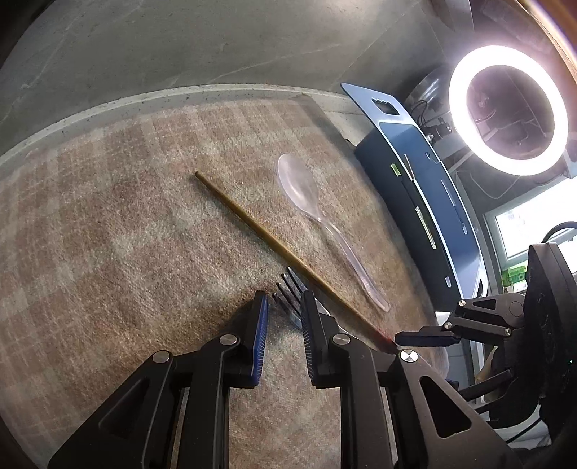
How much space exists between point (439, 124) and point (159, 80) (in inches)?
18.52

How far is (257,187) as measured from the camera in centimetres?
14.8

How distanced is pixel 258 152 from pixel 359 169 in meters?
0.12

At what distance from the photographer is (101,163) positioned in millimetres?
98

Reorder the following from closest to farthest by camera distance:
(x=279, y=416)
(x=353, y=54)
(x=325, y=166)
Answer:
(x=279, y=416), (x=325, y=166), (x=353, y=54)

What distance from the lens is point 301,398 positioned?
11.3 cm

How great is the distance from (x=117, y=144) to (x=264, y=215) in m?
0.12

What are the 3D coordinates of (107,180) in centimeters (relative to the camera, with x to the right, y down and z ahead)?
(-10.5, -3.5, 9.8)

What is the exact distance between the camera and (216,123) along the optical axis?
15.2 cm

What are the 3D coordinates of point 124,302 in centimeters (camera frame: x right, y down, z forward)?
(-7.9, 3.2, 8.6)

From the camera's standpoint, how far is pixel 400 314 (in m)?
0.18

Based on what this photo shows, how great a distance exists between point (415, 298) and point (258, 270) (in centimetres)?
18.1

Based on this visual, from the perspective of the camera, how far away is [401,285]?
0.639 feet

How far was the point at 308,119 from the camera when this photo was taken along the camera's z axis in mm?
210

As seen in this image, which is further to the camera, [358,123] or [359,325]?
[358,123]

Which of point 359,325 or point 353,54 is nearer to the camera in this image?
point 359,325

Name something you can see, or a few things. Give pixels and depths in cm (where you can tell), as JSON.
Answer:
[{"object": "tines", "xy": [288, 284], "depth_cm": 13.1}, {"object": "bright ring light", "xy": [457, 107]}]

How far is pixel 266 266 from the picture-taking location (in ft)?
0.44
